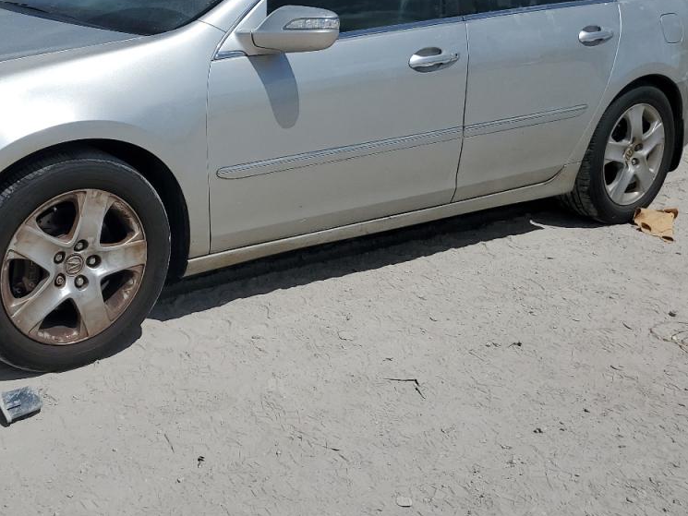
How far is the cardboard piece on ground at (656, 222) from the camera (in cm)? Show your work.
Edges: (633, 219), (676, 218)
Actual span ≈ 21.1 cm
Span in pixels = √((676 − 633)² + (219 − 218)²) = 43 px
Focal length ≈ 1020 px
Depth = focal length × actual span ÷ span in pixels = 1020 × 21.1 ÷ 43 = 500.5 cm
